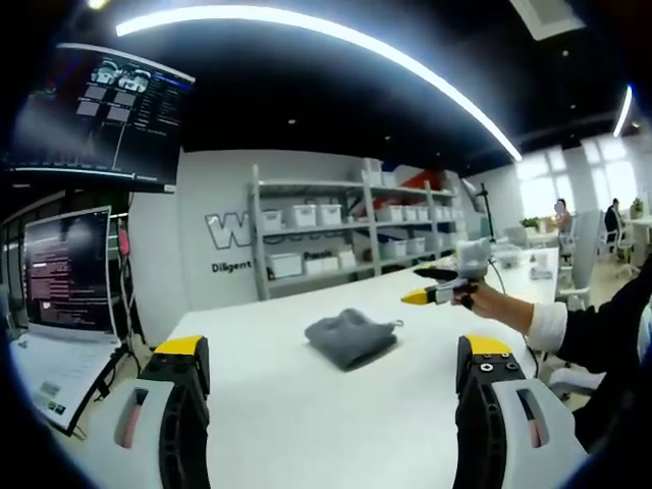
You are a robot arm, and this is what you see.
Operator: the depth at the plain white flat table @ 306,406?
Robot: 0.28 m or so.
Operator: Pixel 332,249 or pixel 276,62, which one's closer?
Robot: Should be pixel 276,62.
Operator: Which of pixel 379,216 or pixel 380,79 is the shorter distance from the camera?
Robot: Closer: pixel 380,79
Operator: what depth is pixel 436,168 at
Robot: Maybe 4.69 m.
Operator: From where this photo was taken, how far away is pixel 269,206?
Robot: 2.87 m, roughly.
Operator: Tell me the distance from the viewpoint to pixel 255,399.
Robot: 0.29 m from the camera.
